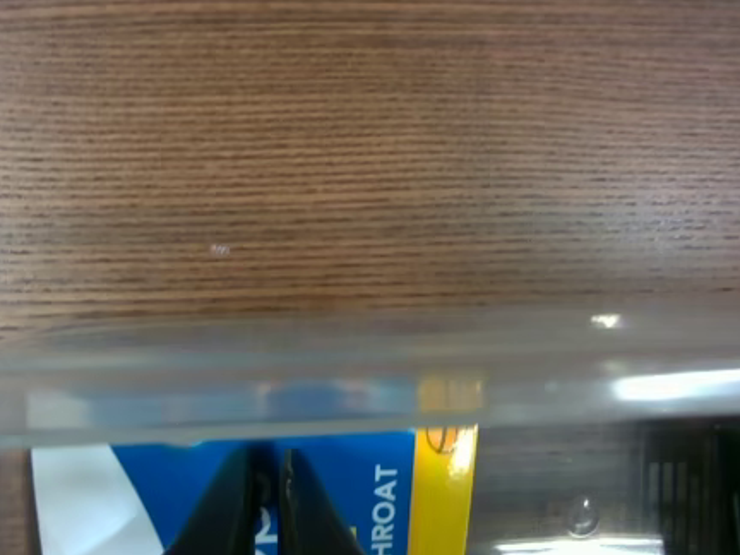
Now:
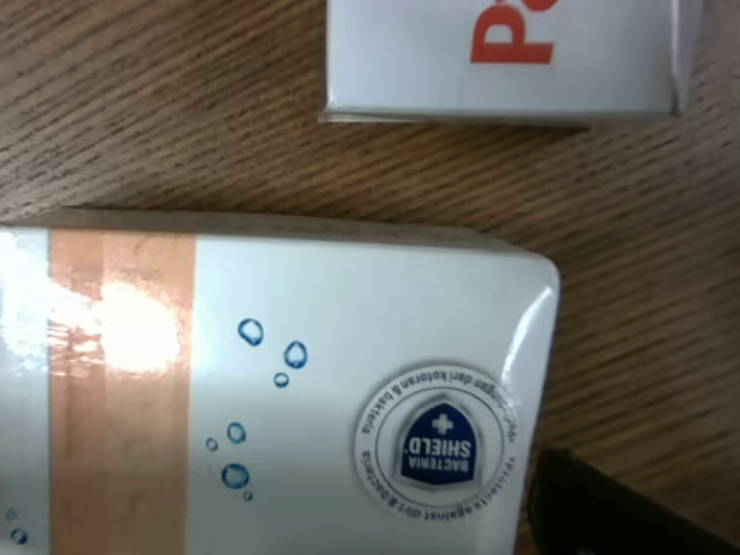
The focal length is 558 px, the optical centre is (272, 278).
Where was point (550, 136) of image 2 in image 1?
out of view
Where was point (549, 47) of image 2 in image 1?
out of view
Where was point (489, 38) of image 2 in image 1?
out of view
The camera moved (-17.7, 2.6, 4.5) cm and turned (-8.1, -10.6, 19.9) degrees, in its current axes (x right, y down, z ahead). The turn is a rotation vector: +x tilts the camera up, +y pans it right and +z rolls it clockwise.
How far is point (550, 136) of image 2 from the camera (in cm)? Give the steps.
Same point in image 1: out of view, so can't triangulate
Depth ≈ 10.1 cm
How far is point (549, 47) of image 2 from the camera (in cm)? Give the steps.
Same point in image 1: out of view, so can't triangulate
Depth ≈ 7.5 cm
